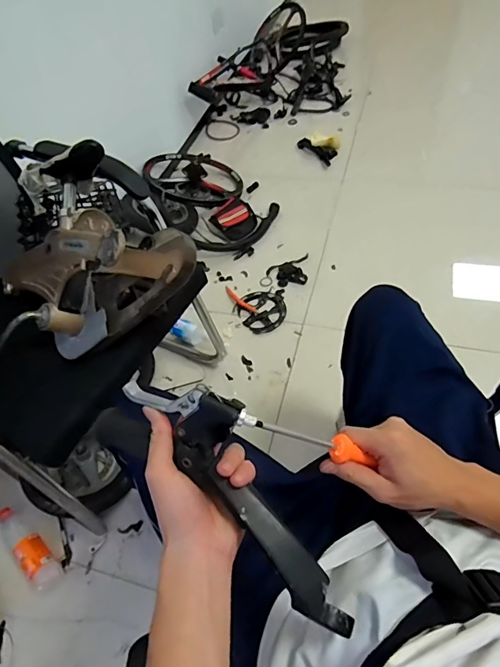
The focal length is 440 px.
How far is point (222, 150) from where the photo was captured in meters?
2.105

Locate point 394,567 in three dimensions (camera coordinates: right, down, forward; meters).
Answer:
(0.126, 0.203, 0.379)

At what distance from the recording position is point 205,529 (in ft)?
1.142

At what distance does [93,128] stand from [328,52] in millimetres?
1352

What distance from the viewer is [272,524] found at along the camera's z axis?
13.67 inches

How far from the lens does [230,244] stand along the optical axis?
1.641 m

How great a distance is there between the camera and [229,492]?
1.155 feet

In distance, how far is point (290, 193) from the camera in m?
1.786

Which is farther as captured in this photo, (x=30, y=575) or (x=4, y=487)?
(x=4, y=487)

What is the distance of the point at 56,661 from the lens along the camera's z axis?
89.4cm

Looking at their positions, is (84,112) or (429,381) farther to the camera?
(84,112)

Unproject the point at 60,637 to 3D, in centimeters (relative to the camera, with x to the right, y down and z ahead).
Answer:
(-39.9, 63.8, 91.7)

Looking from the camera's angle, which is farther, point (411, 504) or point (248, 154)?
point (248, 154)

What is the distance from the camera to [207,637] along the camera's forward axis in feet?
1.039

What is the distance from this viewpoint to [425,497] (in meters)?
0.386

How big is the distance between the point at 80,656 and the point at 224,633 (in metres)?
0.788

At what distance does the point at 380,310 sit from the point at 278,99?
2034mm

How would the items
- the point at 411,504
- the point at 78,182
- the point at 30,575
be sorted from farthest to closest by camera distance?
the point at 30,575
the point at 78,182
the point at 411,504

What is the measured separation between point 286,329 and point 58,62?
5.235 feet

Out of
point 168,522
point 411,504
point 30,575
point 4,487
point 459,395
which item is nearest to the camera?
point 168,522

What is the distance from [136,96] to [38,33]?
44.4cm

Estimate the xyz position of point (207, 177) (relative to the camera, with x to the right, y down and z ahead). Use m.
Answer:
(-0.178, -0.652, 1.827)

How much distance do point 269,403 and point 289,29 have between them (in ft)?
7.082
